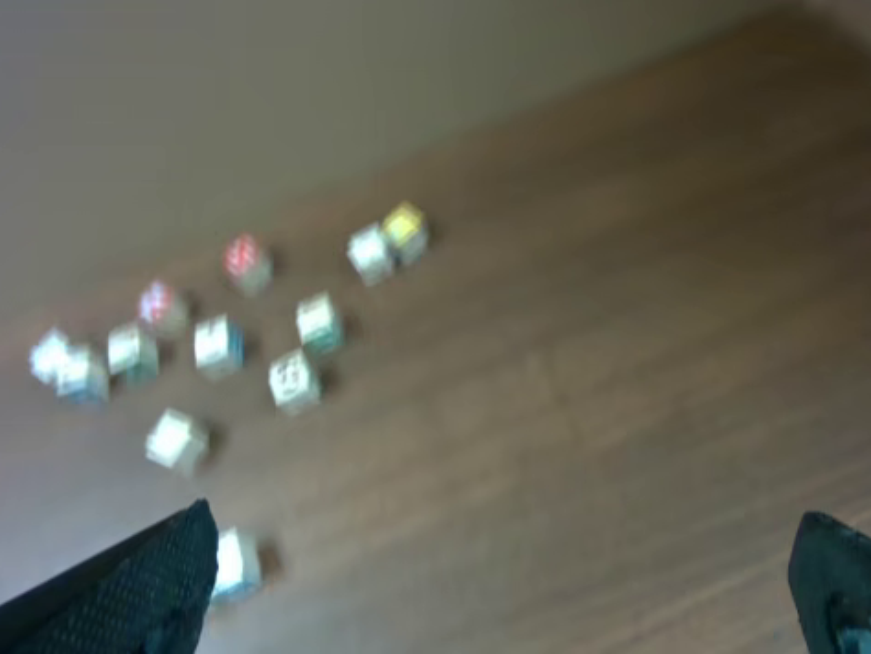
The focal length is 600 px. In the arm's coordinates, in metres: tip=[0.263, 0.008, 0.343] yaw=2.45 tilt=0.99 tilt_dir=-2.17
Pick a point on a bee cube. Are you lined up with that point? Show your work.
Bee cube: pixel (294, 384)
Where the gripper would land if lowered straight down: below the picture
Gap right in the picture ≈ -0.224 m
Gap up in the picture ≈ 0.198 m
Picture right, in the arm's axes = (cos(yaw), sin(yaw)) = (cos(2.45), sin(2.45)) = (-0.770, 0.638)
Picture up, in the arm's axes = (-sin(yaw), cos(yaw)) = (-0.638, -0.770)
Move = gap right × picture right + gap up × picture up = -0.224 × (-0.770, 0.638) + 0.198 × (-0.638, -0.770) = (0.046, -0.295) m
New position = tip + move = (0.263, 0.008) + (0.046, -0.295) = (0.309, -0.287) m
Distance to move = √(0.046² + (-0.295)²) = 0.299 m
Lined up (within 0.02 m)? 0.299 ≥ 0.02, so no
